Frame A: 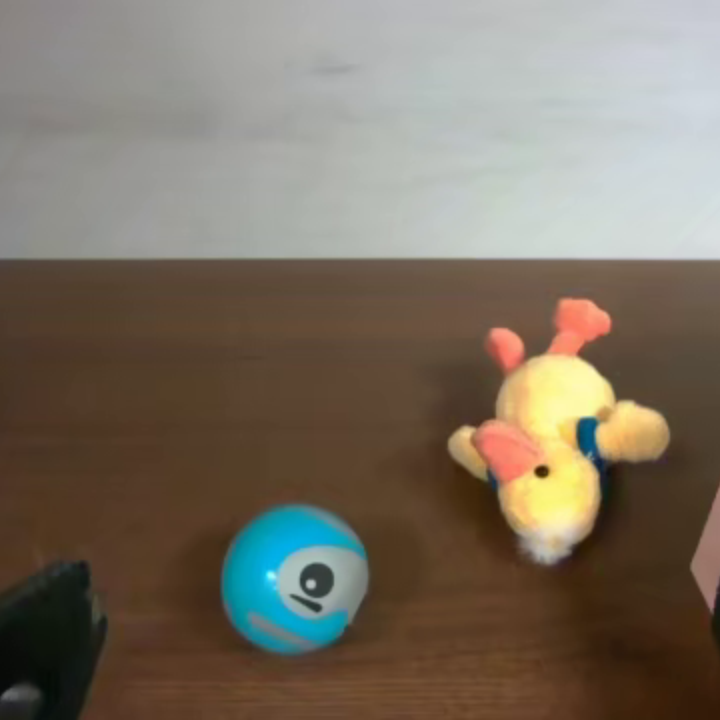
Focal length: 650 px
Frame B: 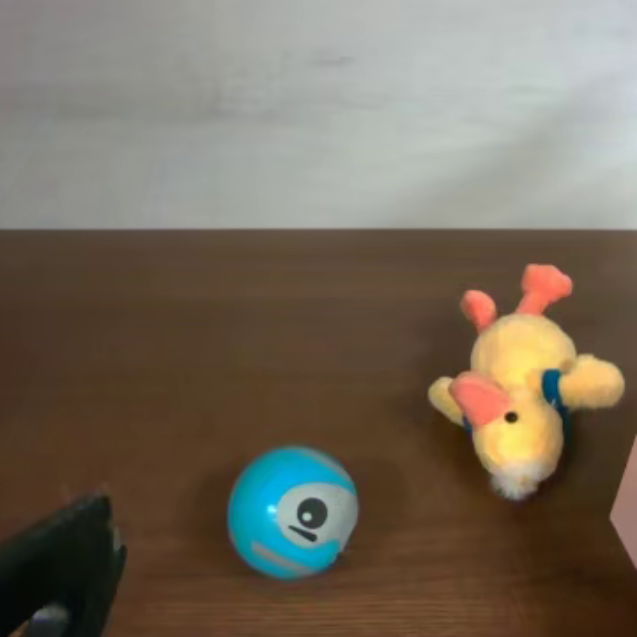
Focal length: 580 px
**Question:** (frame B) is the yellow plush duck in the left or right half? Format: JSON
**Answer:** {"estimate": "right"}

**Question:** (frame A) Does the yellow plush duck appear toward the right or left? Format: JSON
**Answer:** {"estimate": "right"}

